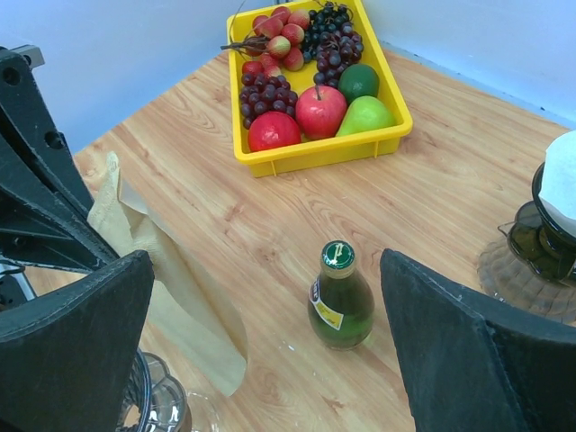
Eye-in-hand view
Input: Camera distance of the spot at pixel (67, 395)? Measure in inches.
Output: 3.4 inches.
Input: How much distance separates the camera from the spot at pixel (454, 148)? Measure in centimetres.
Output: 57.1 centimetres.
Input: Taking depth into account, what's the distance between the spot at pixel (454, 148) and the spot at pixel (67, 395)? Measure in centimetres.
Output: 58.4 centimetres.
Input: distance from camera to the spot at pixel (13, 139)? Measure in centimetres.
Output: 17.5 centimetres.
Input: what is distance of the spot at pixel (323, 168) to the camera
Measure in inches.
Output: 22.9 inches.
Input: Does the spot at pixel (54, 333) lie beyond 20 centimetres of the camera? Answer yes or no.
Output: No.
